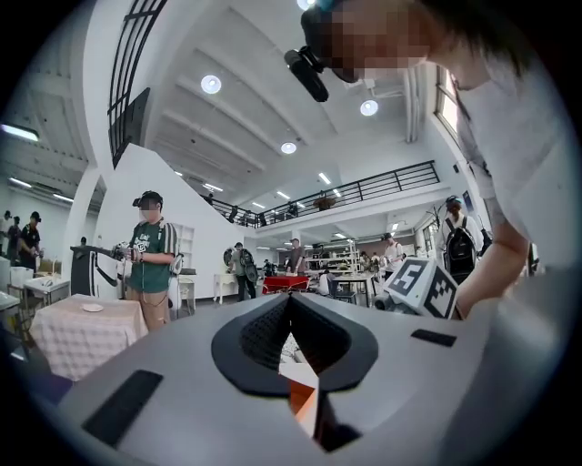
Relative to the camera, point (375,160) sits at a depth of 3.12 m.
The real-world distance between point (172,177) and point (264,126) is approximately 2.78 m.
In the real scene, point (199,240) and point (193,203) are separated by 0.77 m, point to point.
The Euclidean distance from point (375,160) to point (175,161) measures 6.07 m.
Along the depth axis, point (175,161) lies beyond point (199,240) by 0.96 m.
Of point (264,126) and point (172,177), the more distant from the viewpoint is point (264,126).
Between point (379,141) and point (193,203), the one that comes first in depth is point (193,203).
